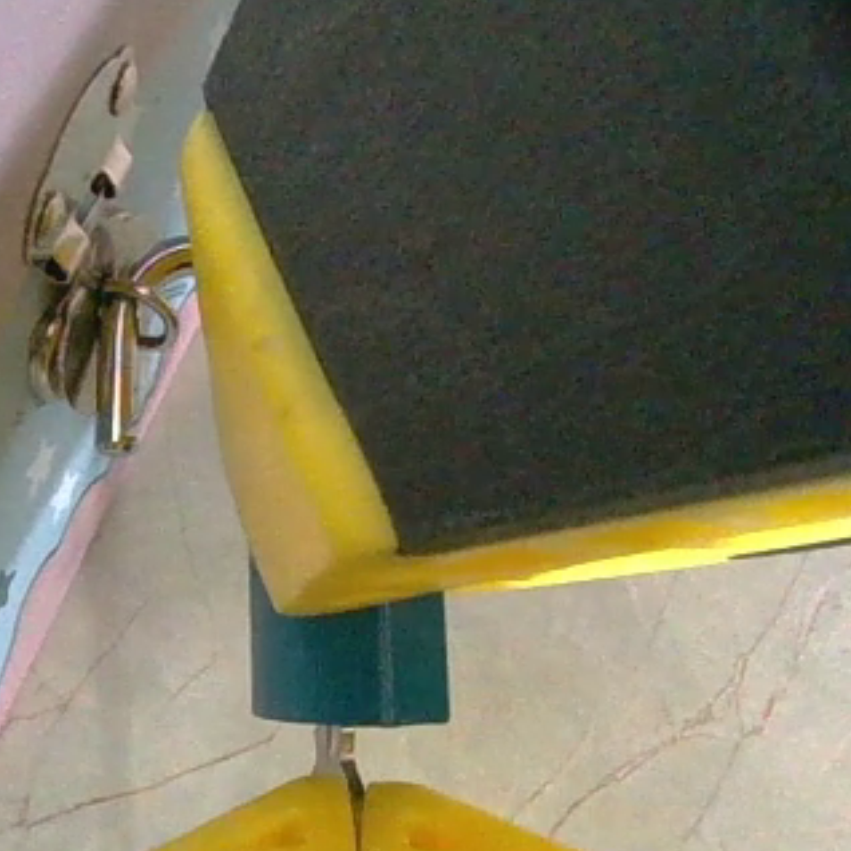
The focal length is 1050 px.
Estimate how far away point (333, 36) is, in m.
0.062
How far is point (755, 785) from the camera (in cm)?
13.4
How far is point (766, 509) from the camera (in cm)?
5.0
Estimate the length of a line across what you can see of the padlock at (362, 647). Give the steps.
Physical size ~ 1.8 cm
Endpoints: (250, 647), (445, 647)
Size in pixels = 445 - 250 = 195 px
